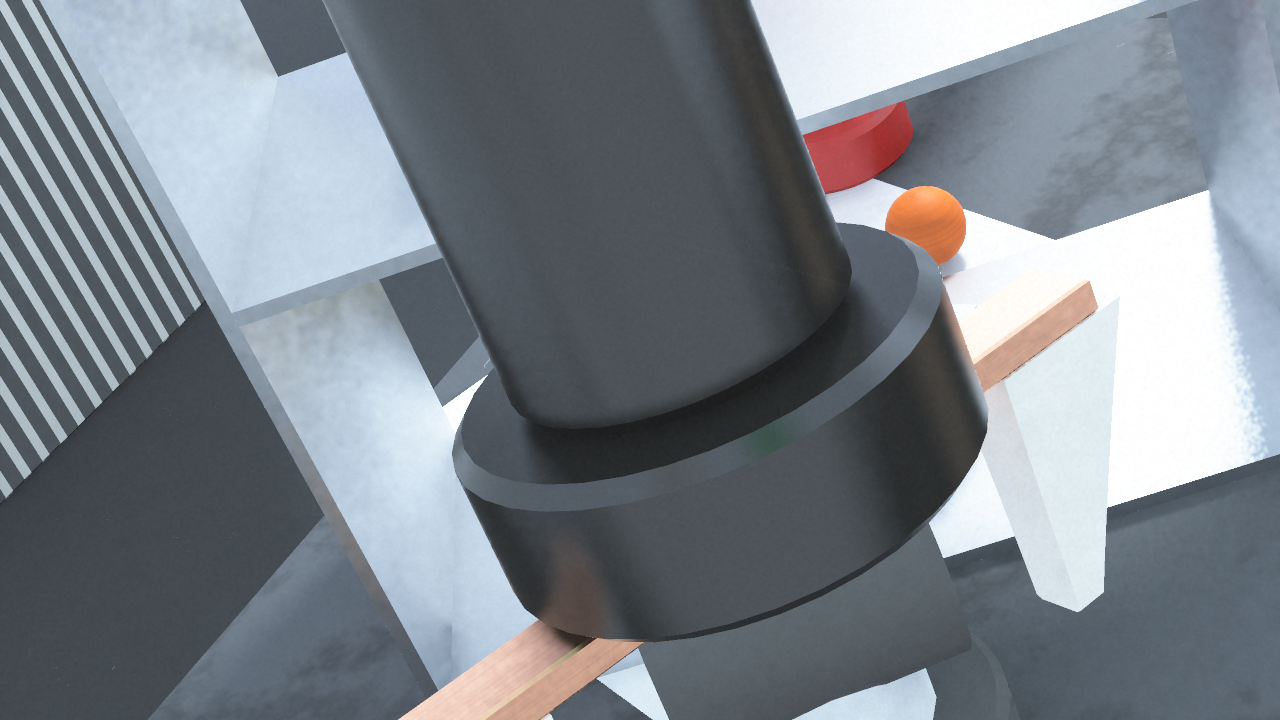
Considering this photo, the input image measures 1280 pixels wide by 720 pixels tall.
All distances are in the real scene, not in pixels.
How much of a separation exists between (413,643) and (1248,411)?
383 millimetres

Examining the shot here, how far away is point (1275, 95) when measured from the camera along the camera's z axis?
32.91 inches

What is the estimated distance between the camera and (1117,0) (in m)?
0.810

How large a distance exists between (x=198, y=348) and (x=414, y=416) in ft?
6.716

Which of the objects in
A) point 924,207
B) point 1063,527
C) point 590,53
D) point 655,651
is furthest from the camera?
point 924,207

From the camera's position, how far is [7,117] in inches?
112.90

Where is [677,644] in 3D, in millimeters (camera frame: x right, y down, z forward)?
(13, 99, 752)

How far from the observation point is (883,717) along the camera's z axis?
798 millimetres

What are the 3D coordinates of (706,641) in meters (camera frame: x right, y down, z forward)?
(0.023, 0.098, 0.751)

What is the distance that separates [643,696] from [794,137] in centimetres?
68.5

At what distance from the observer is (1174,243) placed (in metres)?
1.071

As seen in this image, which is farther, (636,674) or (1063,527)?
(636,674)

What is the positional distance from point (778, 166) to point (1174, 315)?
781 millimetres

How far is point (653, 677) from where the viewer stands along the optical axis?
0.753 meters

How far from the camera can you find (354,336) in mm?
1019

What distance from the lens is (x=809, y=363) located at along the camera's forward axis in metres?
0.284

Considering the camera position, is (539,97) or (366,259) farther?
(366,259)

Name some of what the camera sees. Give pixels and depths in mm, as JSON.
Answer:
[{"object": "ball", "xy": [929, 221], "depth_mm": 1113}]
